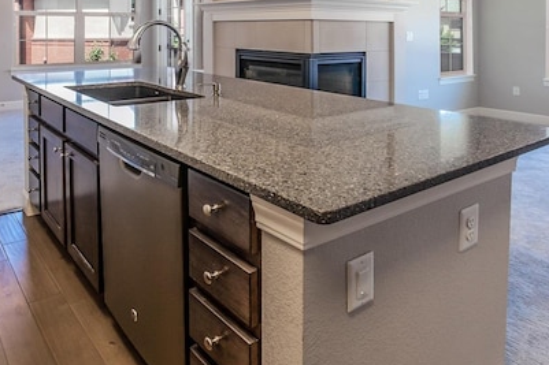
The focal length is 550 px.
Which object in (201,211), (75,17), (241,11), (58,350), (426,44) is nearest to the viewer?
(201,211)

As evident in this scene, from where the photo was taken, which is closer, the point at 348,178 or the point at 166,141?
the point at 348,178

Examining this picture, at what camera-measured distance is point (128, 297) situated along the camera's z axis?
1.93 m

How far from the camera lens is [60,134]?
2543 mm

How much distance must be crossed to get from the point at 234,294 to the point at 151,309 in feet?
1.83

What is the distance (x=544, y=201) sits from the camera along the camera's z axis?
158 inches

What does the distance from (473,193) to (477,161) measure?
0.72ft

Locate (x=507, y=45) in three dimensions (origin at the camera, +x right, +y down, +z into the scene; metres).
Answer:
(3.13, -1.85, 7.37)

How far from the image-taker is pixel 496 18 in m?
7.42

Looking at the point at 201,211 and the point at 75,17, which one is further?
the point at 75,17

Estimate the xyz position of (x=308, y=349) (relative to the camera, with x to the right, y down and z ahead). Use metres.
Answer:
(0.07, 0.34, 1.13)

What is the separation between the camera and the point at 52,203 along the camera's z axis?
2.84 meters

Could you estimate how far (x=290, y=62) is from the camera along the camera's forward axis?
5029 millimetres

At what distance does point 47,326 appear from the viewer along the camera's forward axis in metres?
2.24

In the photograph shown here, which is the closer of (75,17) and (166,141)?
(166,141)

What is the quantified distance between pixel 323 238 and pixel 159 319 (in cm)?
80

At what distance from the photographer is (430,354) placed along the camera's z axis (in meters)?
1.47

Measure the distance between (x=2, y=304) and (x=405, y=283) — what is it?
188 centimetres

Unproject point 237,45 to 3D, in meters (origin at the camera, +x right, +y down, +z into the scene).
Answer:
(-0.39, -1.43, 5.68)

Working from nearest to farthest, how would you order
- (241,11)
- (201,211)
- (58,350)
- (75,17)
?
(201,211) < (58,350) < (241,11) < (75,17)

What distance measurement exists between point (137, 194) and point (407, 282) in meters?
0.87

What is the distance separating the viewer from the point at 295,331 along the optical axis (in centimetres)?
113

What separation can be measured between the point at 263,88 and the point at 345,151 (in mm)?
1461
